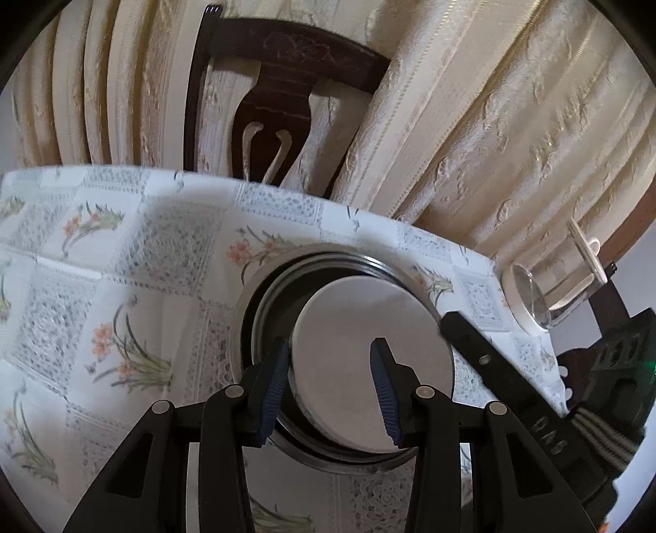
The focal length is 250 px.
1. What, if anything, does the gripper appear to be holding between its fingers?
Nothing appears to be held.
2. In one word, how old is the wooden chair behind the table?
Unknown
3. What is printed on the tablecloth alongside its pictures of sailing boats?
No boats; it shows flowers and lace-like patterns.
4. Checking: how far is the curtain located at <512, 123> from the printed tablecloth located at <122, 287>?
It comes to 31 in.
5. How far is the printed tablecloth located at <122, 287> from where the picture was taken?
Close to 6 in.
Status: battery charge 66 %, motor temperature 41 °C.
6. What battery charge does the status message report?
66 %
